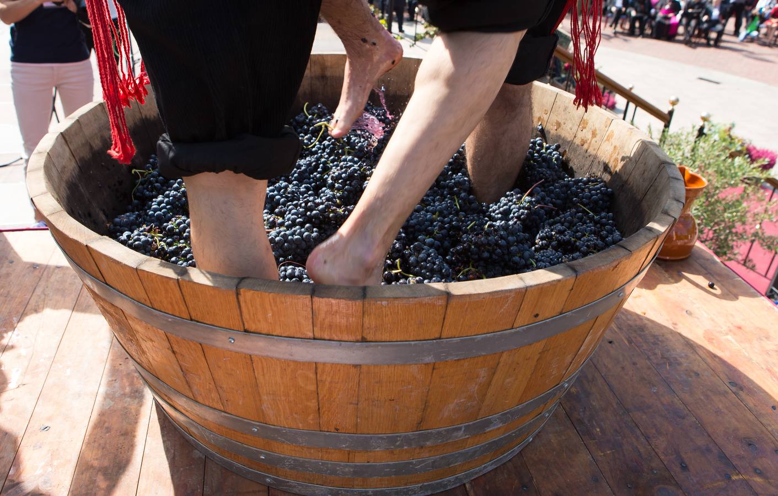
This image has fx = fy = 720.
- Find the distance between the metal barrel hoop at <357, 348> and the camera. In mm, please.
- 1091 mm.
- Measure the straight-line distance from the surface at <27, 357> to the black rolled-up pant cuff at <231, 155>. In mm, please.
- 865 mm.
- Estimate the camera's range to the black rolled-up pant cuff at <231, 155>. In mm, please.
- 1072 mm.
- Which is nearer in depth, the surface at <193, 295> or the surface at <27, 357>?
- The surface at <193, 295>.
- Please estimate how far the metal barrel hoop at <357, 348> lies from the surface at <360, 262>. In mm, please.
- 134 mm.
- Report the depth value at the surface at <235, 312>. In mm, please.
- 1069 mm.
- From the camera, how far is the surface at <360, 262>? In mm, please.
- 1120 mm.
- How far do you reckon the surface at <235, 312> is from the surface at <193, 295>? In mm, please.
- 68 mm.
